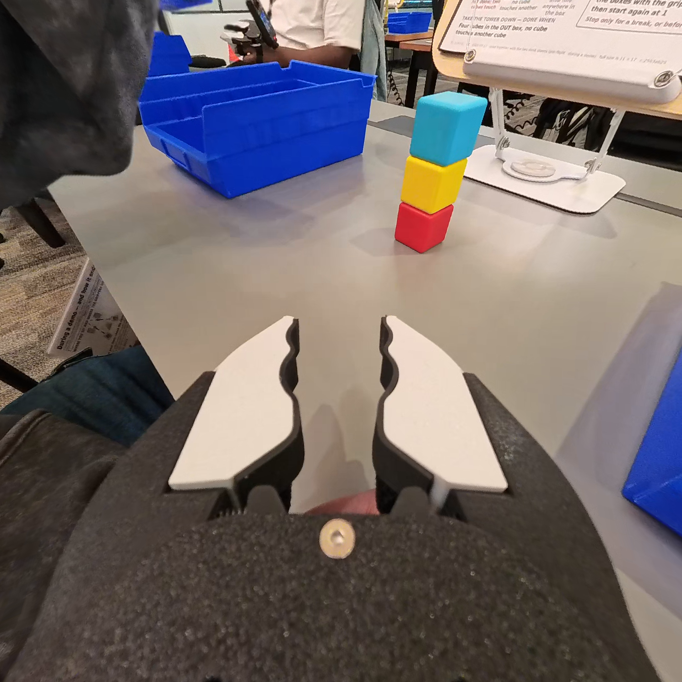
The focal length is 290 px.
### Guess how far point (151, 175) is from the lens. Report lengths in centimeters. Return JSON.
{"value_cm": 44.4}

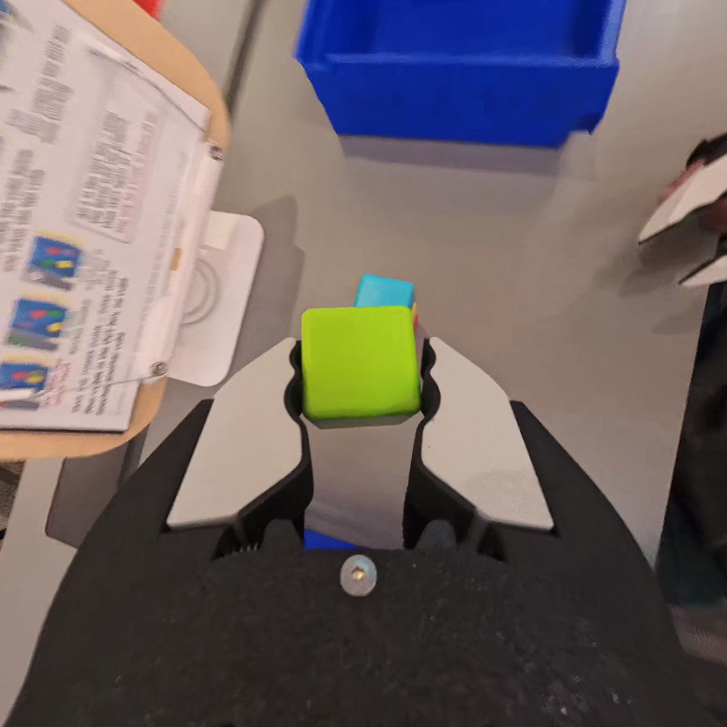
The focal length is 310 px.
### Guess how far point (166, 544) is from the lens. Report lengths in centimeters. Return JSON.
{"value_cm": 5.7}

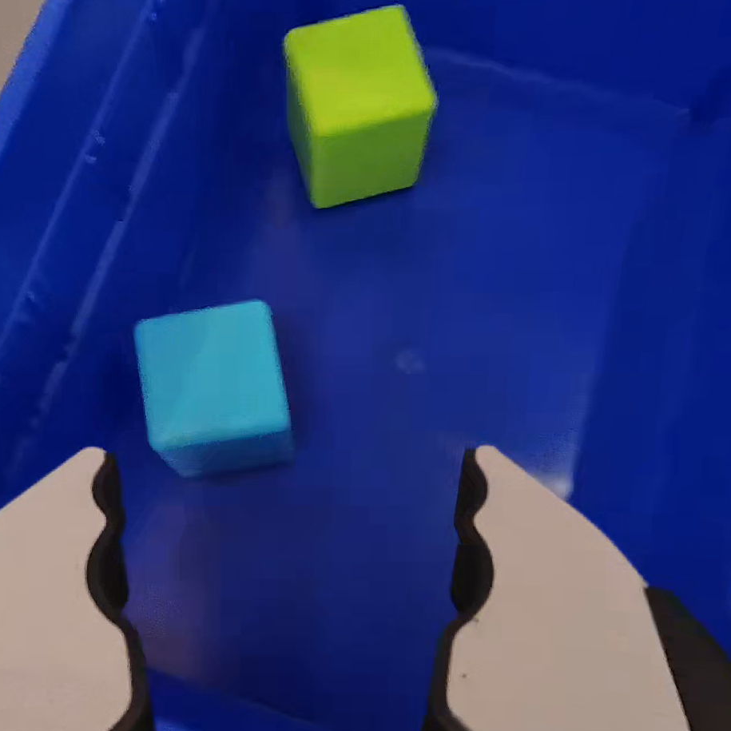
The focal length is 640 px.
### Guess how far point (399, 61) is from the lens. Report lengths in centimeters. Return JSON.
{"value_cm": 23.6}

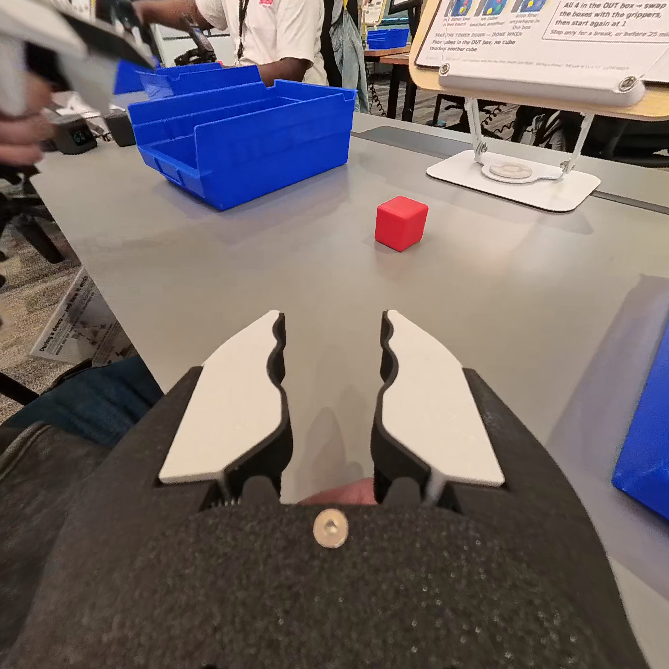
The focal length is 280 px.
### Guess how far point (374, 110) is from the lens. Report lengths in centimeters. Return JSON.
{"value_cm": 303.5}

